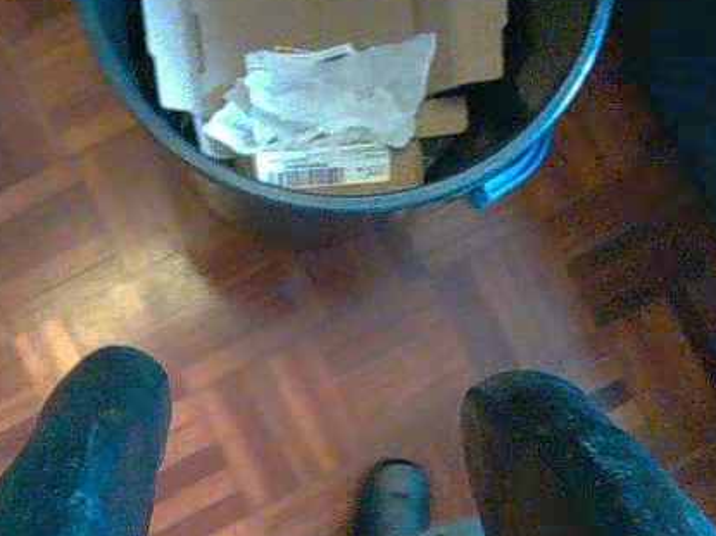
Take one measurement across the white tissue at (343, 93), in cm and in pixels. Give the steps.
Actual span ~ 13.9 cm
Edge pixels: (227, 99), (425, 89)
Apparent span = sqrt((425 - 227)**2 + (99 - 89)**2) = 198 px
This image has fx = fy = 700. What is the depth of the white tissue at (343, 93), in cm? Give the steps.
Depth = focal length * actual span / apparent span = 700 * 13.9 / 198 = 49.1 cm
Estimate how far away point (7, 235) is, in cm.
65.7
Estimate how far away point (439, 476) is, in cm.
65.0
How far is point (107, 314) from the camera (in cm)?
65.6
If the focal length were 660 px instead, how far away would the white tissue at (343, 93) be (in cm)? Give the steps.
Depth = focal length * actual span / apparent span = 660 * 13.9 / 198 = 46.3 cm
